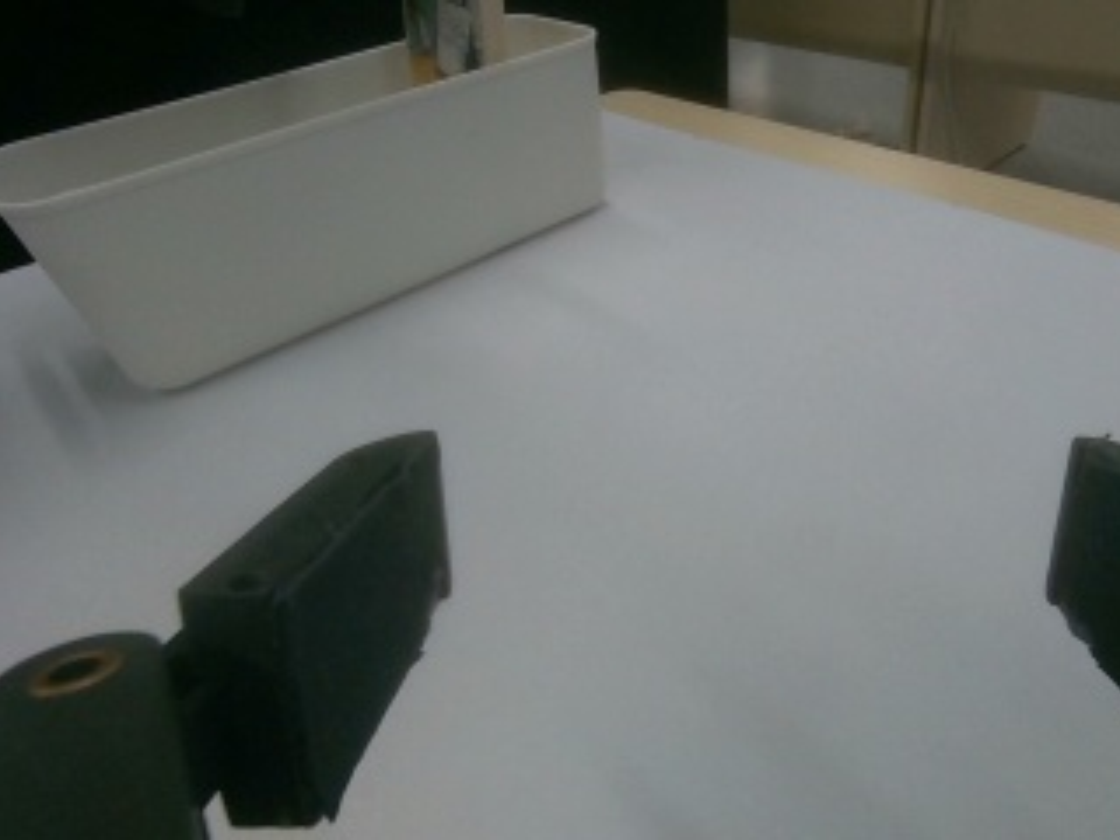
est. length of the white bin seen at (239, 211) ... 255 millimeters
